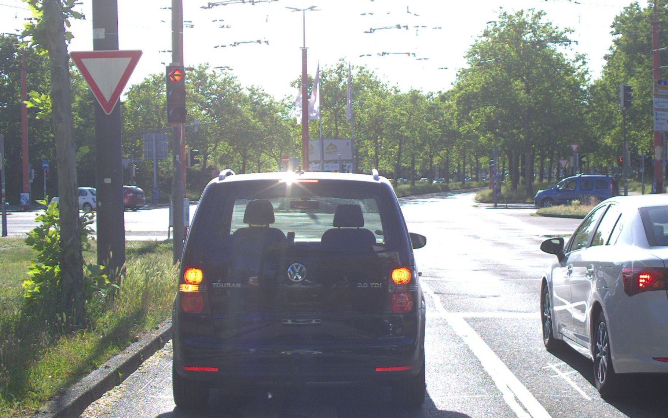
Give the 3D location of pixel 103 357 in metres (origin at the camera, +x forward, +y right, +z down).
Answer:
(10.15, -1.86, 1.19)

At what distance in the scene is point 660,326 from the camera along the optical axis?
8.23m

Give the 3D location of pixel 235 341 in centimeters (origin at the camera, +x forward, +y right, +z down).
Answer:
(798, -63, 84)

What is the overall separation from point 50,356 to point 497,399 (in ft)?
10.8

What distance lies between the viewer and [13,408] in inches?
305

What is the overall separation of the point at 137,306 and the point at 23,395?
483 centimetres

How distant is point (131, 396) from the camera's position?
9211 millimetres

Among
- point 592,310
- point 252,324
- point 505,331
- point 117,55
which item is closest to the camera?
point 252,324

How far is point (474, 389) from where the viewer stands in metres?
9.53

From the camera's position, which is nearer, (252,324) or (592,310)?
(252,324)

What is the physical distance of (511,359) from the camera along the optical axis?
11.2 meters

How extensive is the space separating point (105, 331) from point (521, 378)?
165 inches

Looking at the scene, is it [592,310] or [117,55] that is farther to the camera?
[117,55]

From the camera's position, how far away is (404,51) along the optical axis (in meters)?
36.7

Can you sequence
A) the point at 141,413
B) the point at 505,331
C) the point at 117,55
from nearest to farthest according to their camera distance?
the point at 141,413, the point at 505,331, the point at 117,55

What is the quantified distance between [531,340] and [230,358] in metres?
5.57

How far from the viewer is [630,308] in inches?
337

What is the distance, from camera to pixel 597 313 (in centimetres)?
959

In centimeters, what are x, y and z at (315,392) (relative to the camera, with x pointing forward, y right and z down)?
(890, -13, 129)

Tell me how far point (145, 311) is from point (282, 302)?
5390mm

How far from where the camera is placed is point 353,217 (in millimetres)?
8263

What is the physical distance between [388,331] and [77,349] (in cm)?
341

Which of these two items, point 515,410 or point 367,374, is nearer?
point 367,374
